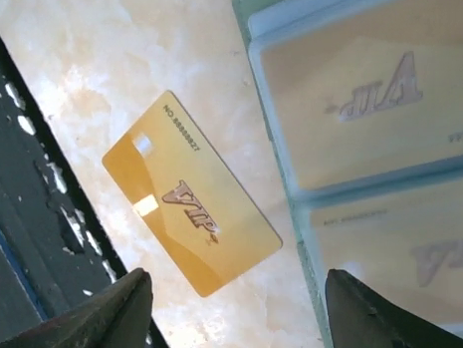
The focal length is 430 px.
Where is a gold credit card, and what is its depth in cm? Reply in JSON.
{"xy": [408, 87], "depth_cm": 14.7}
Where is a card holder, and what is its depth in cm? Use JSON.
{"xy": [405, 165], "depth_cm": 15.4}
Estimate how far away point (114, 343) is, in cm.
10.3
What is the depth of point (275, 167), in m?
0.182
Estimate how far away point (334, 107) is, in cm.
15.8
